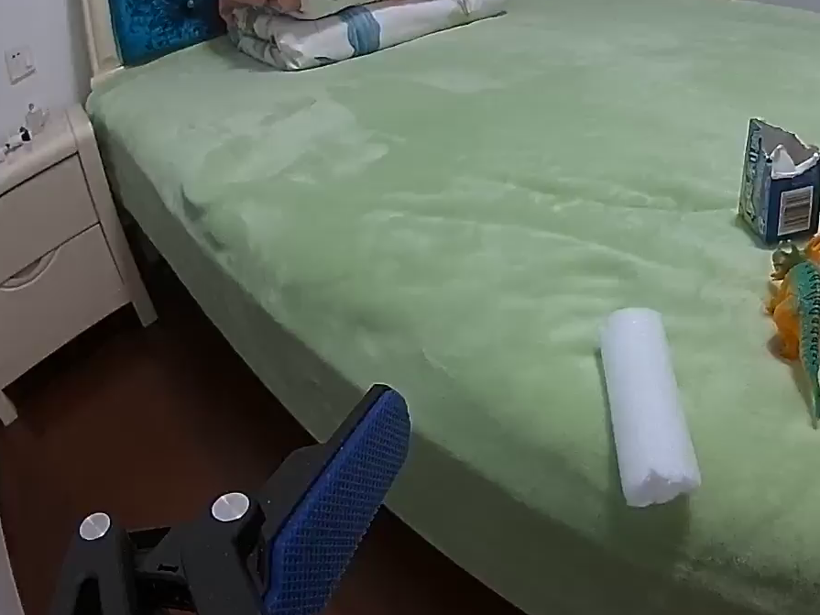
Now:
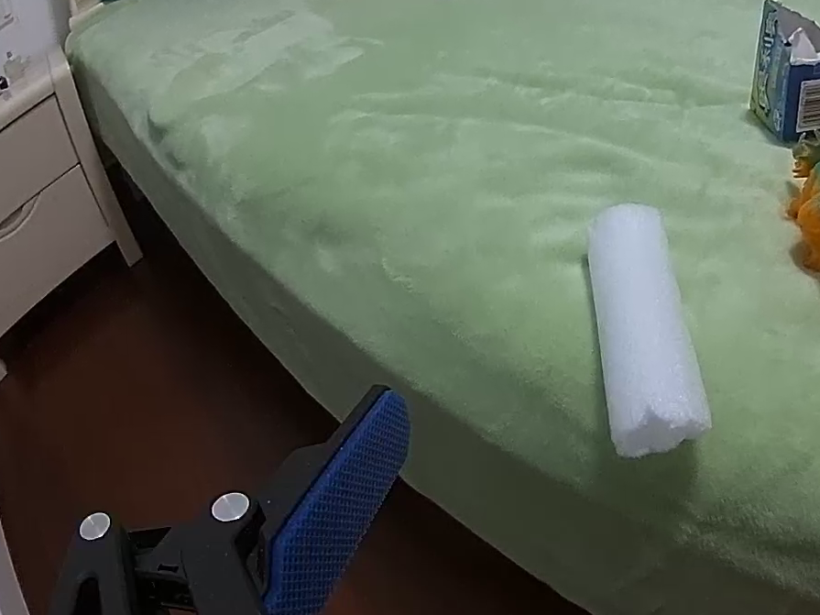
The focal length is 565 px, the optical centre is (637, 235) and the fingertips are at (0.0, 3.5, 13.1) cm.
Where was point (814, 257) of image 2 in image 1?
[787, 348]
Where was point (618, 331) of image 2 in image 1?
[627, 411]
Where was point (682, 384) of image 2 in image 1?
[678, 452]
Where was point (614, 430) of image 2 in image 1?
[624, 486]
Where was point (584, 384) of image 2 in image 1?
[599, 454]
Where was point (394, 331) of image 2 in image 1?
[433, 410]
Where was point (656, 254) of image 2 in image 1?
[658, 349]
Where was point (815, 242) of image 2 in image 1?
[788, 336]
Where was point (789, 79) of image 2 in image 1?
[770, 191]
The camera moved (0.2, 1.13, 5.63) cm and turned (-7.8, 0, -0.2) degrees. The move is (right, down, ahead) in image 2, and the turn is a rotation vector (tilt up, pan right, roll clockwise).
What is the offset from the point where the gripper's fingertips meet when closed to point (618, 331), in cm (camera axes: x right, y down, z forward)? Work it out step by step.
Same point in image 1: (627, 411)
Lens distortion: small
With the camera's turn undone = (627, 411) rotated by (7.8, 0, 0.2) degrees = (627, 330)
Shift in x = 627 - 618 = 9 px, too small to triangulate
Depth ≈ 21.2 cm
Right of the camera = (x - centre x) × depth / focal length = (618 - 637) × 21.2 / 565 = -0.7 cm
Down from the camera = (y - centre y) × depth / focal length = (331 - 235) × 21.2 / 565 = 3.6 cm
Offset = (right, down, depth) - fingertips = (-0.7, 3.6, 21.2) - (0.0, 3.5, 13.1) = (-0.7, 0.1, 8.1) cm
Between the fingers? no
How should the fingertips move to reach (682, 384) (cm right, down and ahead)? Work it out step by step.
Same point in image 1: (678, 452)
Lens distortion: too large to triangulate
Depth ≈ 19.4 cm
Right of the camera = (x - centre x) × depth / focal length = (682 - 637) × 19.4 / 565 = 1.5 cm
Down from the camera = (y - centre y) × depth / focal length = (384 - 235) × 19.4 / 565 = 5.1 cm
Offset = (right, down, depth) - fingertips = (1.5, 5.1, 19.4) - (0.0, 3.5, 13.1) = (1.5, 1.6, 6.3) cm
Between the fingers? no
